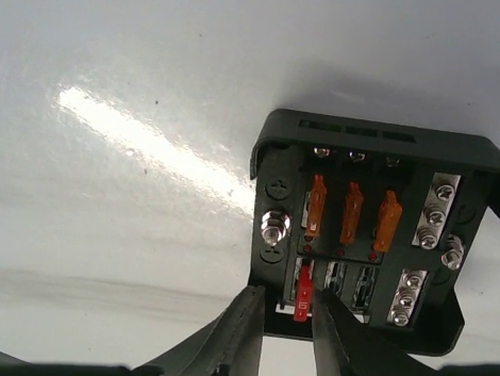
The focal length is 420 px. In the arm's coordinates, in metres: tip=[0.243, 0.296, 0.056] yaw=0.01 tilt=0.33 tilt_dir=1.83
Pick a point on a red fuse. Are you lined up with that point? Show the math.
Red fuse: at (303, 300)
Going straight down, the gripper lands at: (286, 261)
Gap right in the image ~ 0.008 m
Gap up in the image ~ -0.016 m
Image right, in the arm's axes = (cos(yaw), sin(yaw)) = (cos(0.01), sin(0.01)) = (1.000, 0.010)
Image up, in the arm's axes = (-sin(yaw), cos(yaw)) = (-0.010, 1.000)
Move = gap right * image right + gap up * image up = 0.008 * (1.000, 0.010) + (-0.016) * (-0.010, 1.000) = (0.008, -0.016) m
Goal = tip + move = (0.243, 0.296) + (0.008, -0.016) = (0.251, 0.280) m
Distance to move = sqrt(0.008**2 + (-0.016)**2) = 0.018 m
Lined up (within 0.02 m)? 0.018 < 0.02, so yes
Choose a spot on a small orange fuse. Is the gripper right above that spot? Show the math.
Small orange fuse: at (390, 210)
Going straight down, the gripper lands at: (286, 261)
Gap right in the image ~ 0.037 m
Gap up in the image ~ 0.029 m
Image right, in the arm's axes = (cos(yaw), sin(yaw)) = (cos(0.01), sin(0.01)) = (1.000, 0.010)
Image up, in the arm's axes = (-sin(yaw), cos(yaw)) = (-0.010, 1.000)
Move = gap right * image right + gap up * image up = 0.037 * (1.000, 0.010) + 0.029 * (-0.010, 1.000) = (0.037, 0.029) m
Goal = tip + move = (0.243, 0.296) + (0.037, 0.029) = (0.280, 0.325) m
Distance to move = sqrt(0.037**2 + 0.029**2) = 0.047 m
Lined up (within 0.02 m)? 0.047 >= 0.02, so no
